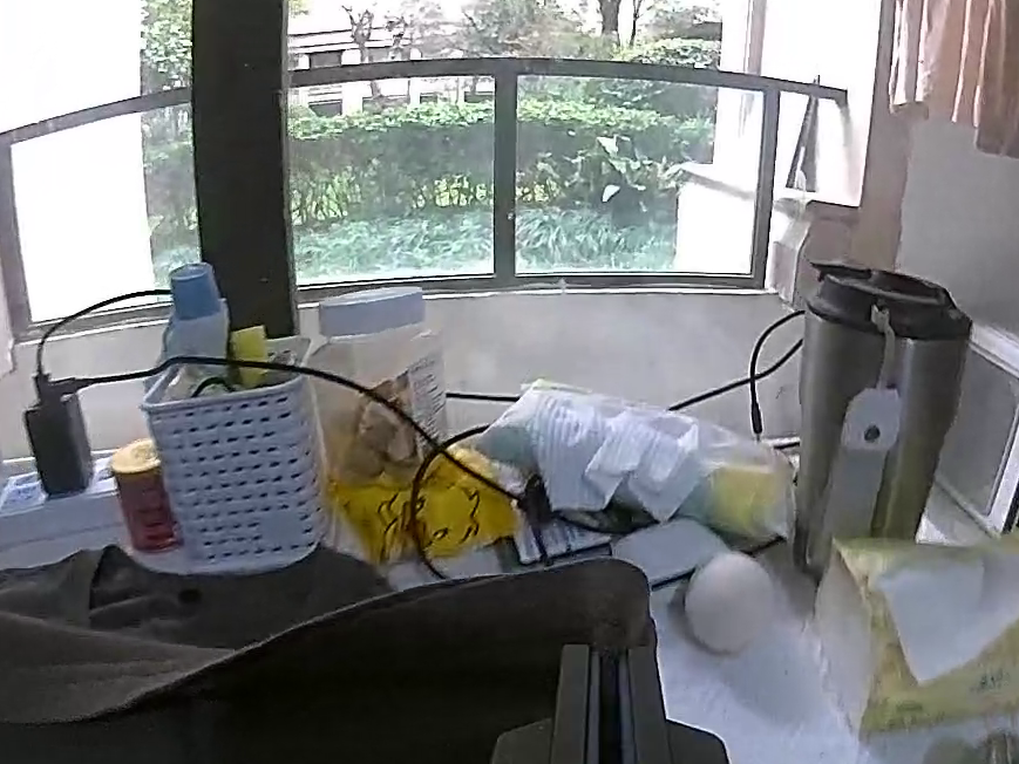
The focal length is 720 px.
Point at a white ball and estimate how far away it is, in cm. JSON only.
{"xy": [728, 602], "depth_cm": 32.1}
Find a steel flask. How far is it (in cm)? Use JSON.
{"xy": [881, 427], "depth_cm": 31.4}
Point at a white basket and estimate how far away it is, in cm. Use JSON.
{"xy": [242, 473], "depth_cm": 36.2}
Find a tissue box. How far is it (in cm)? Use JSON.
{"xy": [957, 638], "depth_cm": 26.0}
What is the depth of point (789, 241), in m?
1.884
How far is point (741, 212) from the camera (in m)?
1.949
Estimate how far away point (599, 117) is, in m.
1.732
